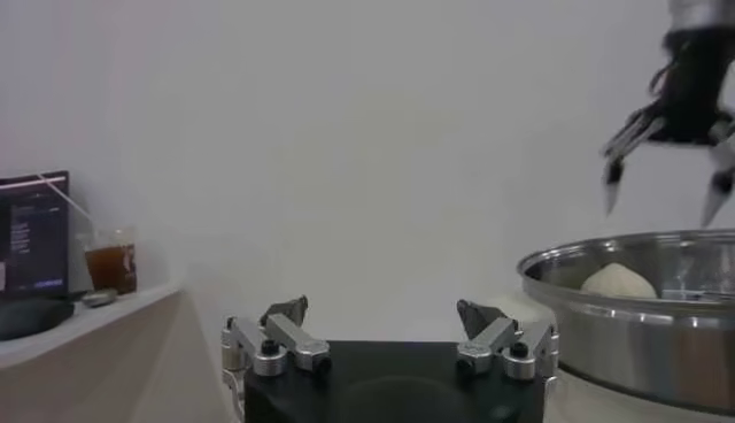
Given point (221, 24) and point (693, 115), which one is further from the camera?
point (221, 24)

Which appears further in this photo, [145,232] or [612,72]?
[145,232]

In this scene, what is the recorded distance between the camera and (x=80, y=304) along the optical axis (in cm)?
62.4

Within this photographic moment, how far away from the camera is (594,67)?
26.57 inches

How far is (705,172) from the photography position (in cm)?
66.8

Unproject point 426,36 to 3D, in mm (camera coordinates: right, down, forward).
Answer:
(105, -325, 692)

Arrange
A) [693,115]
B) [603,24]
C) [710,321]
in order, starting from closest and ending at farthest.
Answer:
[710,321], [693,115], [603,24]

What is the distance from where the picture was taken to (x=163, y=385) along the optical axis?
0.778 m

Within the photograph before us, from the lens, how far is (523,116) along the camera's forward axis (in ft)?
2.259

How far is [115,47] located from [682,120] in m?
0.920

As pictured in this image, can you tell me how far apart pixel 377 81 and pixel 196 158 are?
0.381 m

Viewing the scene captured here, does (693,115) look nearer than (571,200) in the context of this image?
Yes

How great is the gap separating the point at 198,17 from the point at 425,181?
53.7 cm

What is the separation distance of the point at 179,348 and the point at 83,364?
8.52 inches

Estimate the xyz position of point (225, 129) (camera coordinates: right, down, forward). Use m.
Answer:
(-0.279, -0.162, 0.730)

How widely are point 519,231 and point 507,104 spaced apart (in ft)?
0.773

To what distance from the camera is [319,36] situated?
2.317 feet

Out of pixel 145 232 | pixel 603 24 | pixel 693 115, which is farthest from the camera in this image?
pixel 145 232

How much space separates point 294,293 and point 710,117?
0.660 metres

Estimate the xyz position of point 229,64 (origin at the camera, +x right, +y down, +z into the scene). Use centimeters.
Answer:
(-27.0, -28.4, 72.2)

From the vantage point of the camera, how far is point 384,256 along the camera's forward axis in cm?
72.5

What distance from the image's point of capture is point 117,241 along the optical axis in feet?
2.212

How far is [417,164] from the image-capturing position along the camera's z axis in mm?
708
